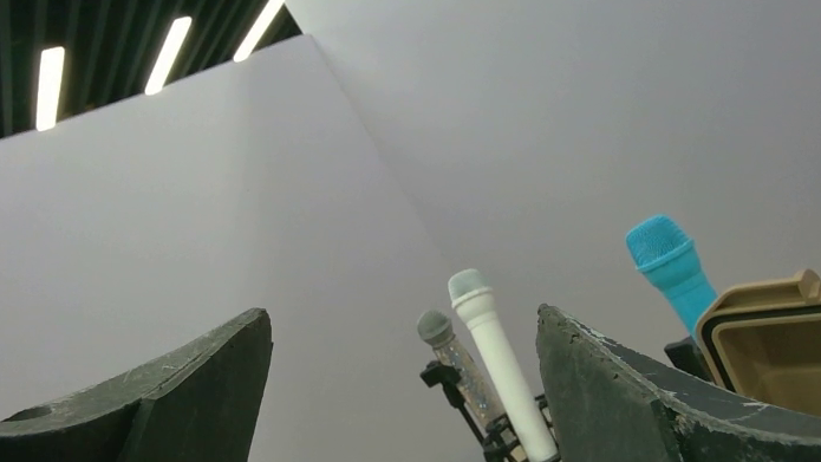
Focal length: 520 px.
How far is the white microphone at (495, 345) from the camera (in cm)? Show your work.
Actual size ~ 20.9 cm
Edges: (459, 273), (551, 458)
Size in the image = sqrt((551 - 459)**2 + (458 - 273)**2) = 207 px
Depth = focal length * actual size / size in the image = 520 * 20.9 / 207 = 52.5 cm
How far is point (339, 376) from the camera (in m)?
0.920
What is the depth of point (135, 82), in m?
2.637
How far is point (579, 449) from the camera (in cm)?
11.7
